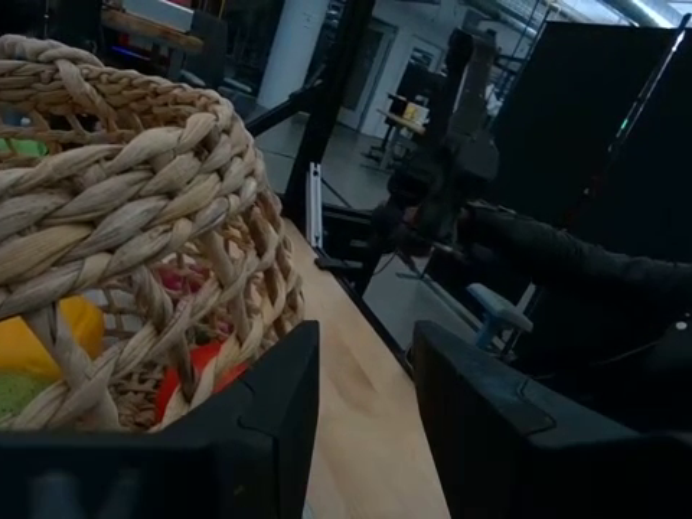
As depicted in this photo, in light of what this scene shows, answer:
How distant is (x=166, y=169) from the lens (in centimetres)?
10.2

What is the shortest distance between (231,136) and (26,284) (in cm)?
6.4

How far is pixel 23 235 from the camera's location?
3.24 inches

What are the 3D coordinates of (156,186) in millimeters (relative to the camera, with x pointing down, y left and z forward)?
(-16, 41, 99)

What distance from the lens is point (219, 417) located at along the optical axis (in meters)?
0.061

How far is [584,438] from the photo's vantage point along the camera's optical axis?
0.057m

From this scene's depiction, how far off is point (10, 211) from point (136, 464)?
0.225ft

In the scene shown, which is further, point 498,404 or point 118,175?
point 118,175

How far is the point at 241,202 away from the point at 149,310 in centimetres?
3.7

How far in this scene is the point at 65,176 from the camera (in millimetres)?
87

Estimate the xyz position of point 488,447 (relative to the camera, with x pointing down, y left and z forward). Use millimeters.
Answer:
(28, -21, 70)

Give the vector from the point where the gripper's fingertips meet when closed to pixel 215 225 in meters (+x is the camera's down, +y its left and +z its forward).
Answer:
(-0.028, 0.038, 0.002)

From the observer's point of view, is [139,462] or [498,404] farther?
[498,404]

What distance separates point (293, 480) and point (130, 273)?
0.053 metres

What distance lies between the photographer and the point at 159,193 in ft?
0.329

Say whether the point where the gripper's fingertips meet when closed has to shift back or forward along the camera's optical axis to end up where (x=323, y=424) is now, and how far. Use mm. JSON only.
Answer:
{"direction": "forward", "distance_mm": 284}

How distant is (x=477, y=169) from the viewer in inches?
22.71

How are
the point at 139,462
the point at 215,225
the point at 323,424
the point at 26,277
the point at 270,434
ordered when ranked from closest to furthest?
the point at 139,462 → the point at 270,434 → the point at 26,277 → the point at 215,225 → the point at 323,424

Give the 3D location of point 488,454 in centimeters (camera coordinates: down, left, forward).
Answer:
(2.9, -2.1, 7.0)

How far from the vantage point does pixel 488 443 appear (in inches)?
2.75

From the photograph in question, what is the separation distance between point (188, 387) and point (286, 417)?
0.057 m

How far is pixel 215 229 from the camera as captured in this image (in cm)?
11.3

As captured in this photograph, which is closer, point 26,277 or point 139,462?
point 139,462

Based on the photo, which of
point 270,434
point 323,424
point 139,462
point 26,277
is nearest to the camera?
point 139,462

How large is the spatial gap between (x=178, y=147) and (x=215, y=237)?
0.023 m

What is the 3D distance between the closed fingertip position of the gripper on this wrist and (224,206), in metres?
0.049
